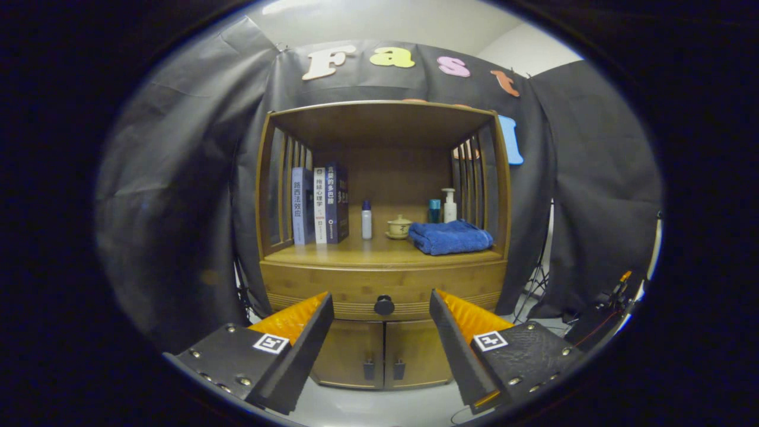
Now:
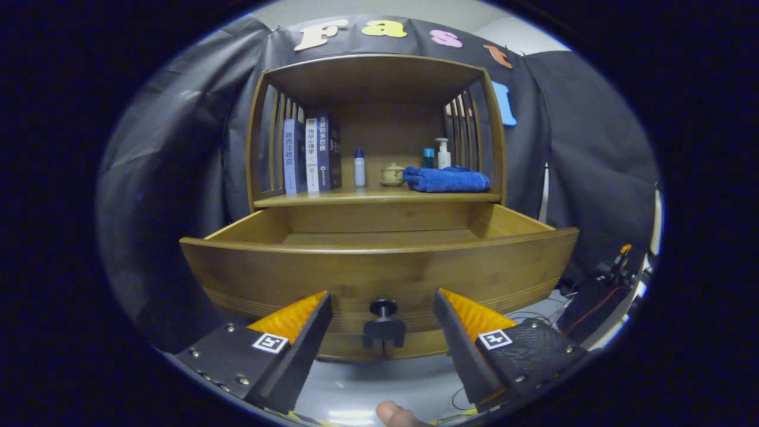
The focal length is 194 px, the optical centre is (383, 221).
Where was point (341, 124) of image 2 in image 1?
[349, 171]
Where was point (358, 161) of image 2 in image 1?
[365, 214]
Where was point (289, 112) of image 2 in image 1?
[297, 155]
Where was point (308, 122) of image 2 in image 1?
[316, 171]
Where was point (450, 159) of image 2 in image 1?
[456, 210]
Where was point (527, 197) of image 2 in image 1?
[531, 238]
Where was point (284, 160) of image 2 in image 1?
[293, 211]
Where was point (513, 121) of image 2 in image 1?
[520, 159]
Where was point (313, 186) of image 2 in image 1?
[321, 239]
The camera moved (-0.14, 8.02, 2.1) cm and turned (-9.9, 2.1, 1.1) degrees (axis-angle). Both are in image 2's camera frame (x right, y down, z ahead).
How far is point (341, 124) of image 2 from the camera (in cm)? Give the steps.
In image 1: (349, 171)
Lens distortion: too large to triangulate
Depth ≈ 62.3 cm
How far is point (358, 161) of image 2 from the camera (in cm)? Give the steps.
In image 1: (365, 214)
Lens distortion: too large to triangulate
Depth ≈ 57.2 cm
